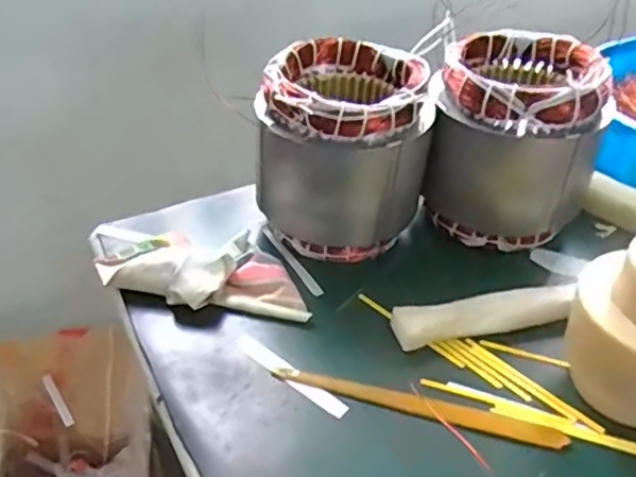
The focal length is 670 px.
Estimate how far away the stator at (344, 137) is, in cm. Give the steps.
Edges: (343, 37), (343, 263)
Real size: about 21.3 cm
Apparent size = 263 - 37 = 226 px
Distance from the camera = focal length * real size / apparent size = 670 * 21.3 / 226 = 63.1 cm
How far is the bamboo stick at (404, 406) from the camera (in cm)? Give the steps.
Edges: (274, 369), (569, 442)
Real size: about 22.8 cm
Apparent size = sqrt((569 - 274)^2 + (442 - 369)^2) = 304 px
Distance from the camera = focal length * real size / apparent size = 670 * 22.8 / 304 = 50.2 cm
